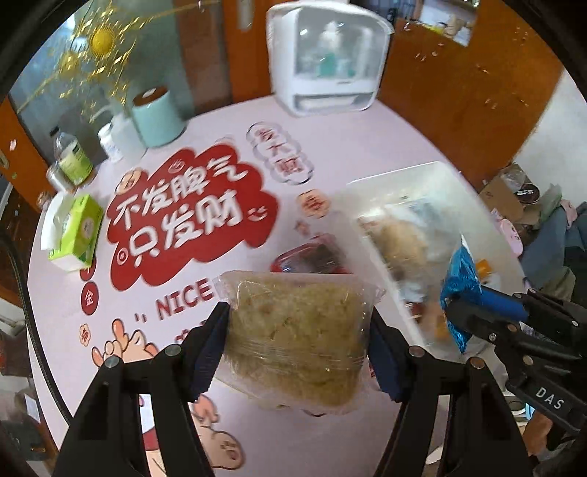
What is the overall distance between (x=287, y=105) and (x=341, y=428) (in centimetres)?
62.6

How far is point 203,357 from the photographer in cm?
7.4

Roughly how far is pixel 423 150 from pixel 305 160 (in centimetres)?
31.7

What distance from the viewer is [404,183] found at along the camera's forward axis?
329 millimetres

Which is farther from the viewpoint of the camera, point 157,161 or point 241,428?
point 157,161

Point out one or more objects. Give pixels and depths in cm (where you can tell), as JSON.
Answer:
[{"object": "red pack", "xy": [312, 257], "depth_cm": 32.3}, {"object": "clear-wrapped rice cake", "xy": [297, 337]}, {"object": "pink cloth", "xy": [367, 146], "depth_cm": 44.5}]

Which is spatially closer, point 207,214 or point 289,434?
point 289,434

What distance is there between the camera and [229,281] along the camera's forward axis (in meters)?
0.11

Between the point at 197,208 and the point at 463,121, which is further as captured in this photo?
the point at 463,121

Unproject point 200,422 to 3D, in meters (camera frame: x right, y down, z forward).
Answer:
(-0.119, 0.227, 0.211)

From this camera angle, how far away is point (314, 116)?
49.2 cm

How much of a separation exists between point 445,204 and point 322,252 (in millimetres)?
258

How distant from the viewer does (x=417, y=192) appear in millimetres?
370

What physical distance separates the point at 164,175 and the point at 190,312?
0.954ft

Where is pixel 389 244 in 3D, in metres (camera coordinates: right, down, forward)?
(0.127, -0.006, 0.275)

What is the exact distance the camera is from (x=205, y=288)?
29.6 cm

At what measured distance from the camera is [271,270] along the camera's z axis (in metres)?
0.31

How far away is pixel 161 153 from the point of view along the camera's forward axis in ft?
1.40
